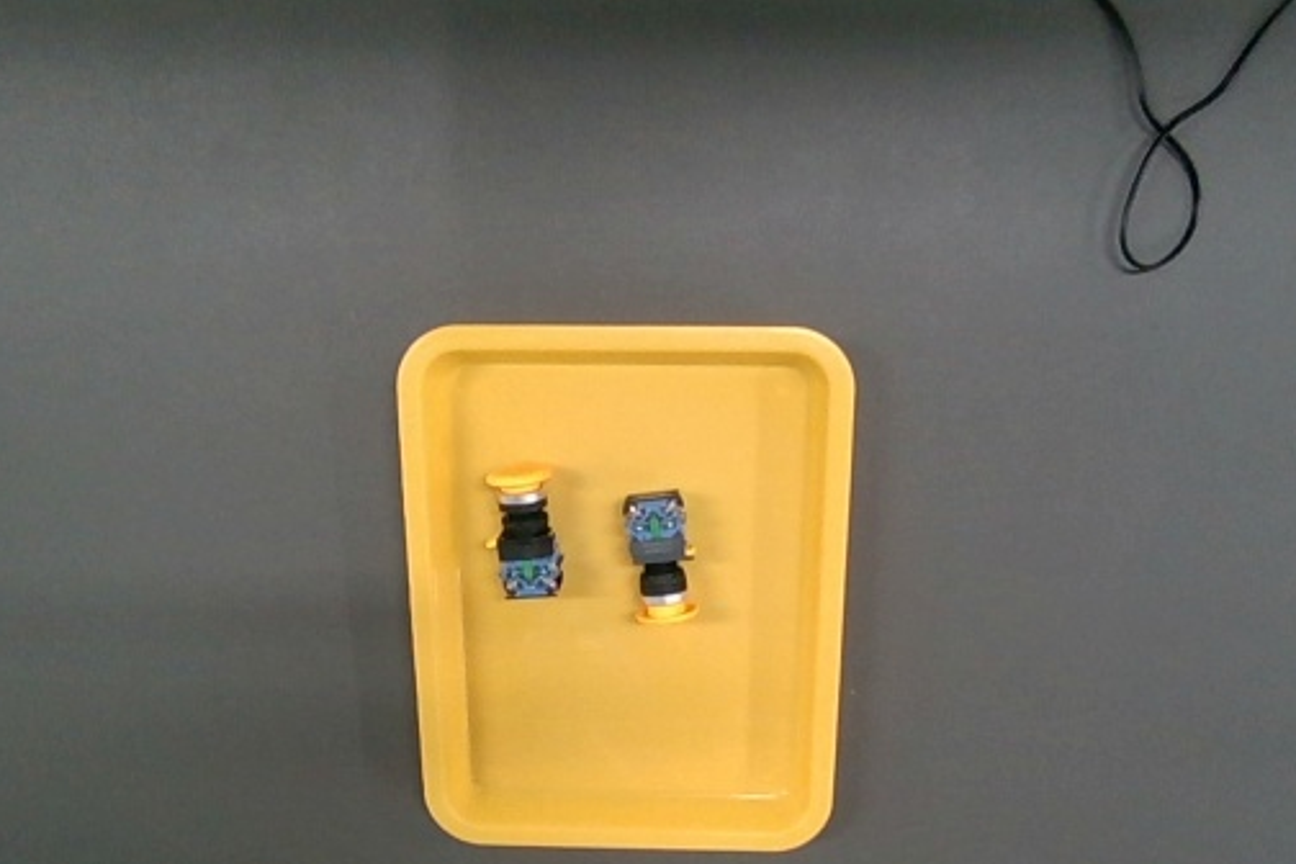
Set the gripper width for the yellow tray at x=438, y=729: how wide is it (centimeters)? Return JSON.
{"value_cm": 26.8}
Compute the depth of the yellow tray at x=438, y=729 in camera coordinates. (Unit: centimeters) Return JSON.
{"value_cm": 64.5}
